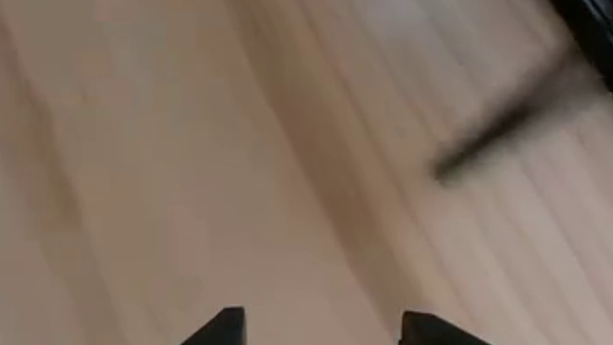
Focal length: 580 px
The surface at (x=23, y=69) closer than the surface at (x=495, y=107)? Yes or no? yes
The surface at (x=31, y=310) closer than the surface at (x=521, y=147)? Yes or no? yes
The surface at (x=397, y=108) closer than the surface at (x=509, y=53)? Yes or no? yes
From where this photo was taken, how far away is the surface at (x=225, y=280)? No need to be exact. 25 cm
Q: distance between the surface at (x=521, y=147) and the surface at (x=397, y=108)? No need to be exact. 9 cm
what's the real distance the surface at (x=225, y=280) to the surface at (x=509, y=53)
No need to be exact. 28 cm
